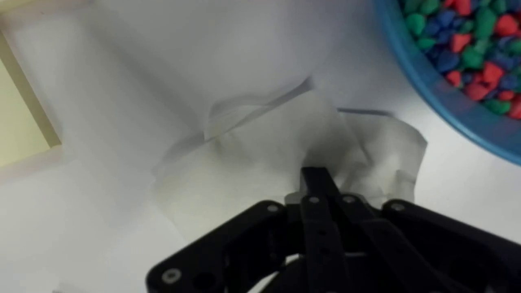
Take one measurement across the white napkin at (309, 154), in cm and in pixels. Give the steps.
True size ≈ 15.7 cm
Opposite edges: (155, 183), (420, 134)
Apparent size = √((420 − 155)² + (183 − 134)²) = 269 px
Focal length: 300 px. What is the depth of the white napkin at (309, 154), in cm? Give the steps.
Distance from the camera = focal length × true size / apparent size = 300 × 15.7 / 269 = 17.5 cm
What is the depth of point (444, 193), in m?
0.17
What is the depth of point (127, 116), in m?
0.18
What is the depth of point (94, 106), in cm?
17.7
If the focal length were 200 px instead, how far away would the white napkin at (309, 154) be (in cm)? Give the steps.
Distance from the camera = focal length × true size / apparent size = 200 × 15.7 / 269 = 11.7 cm
